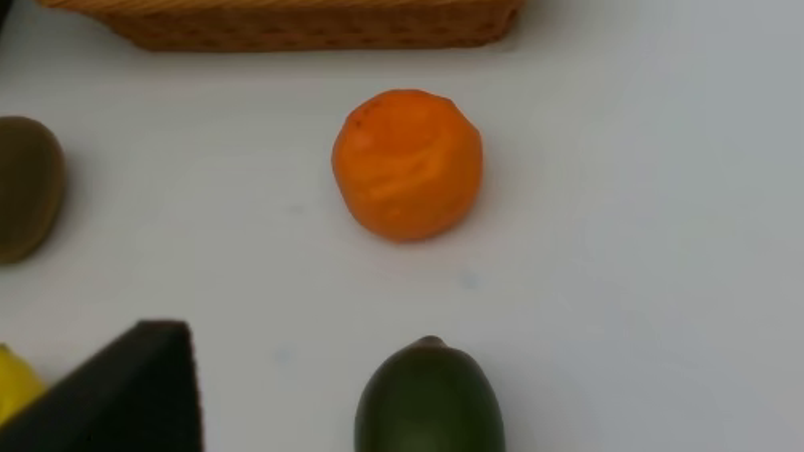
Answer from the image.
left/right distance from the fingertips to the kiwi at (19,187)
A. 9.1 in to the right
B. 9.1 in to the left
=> B.
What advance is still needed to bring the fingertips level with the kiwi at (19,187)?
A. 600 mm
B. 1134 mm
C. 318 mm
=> C.
